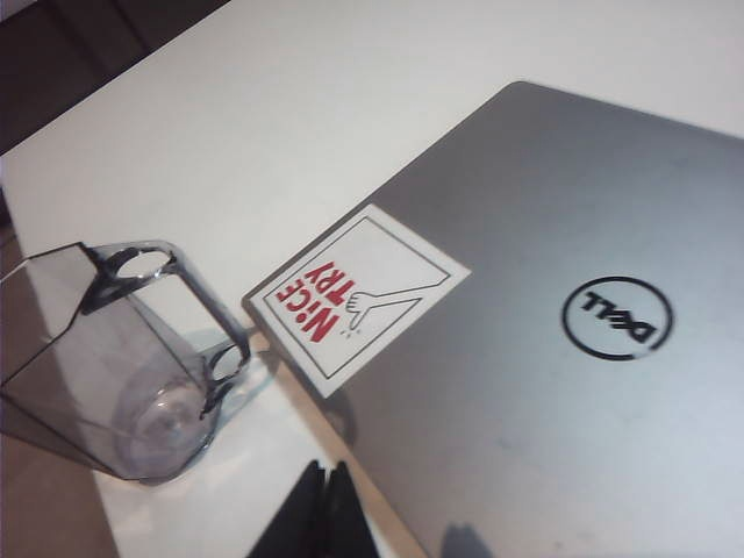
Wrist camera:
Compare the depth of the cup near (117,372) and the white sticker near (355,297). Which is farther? white sticker
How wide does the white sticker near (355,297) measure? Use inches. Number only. 3.6
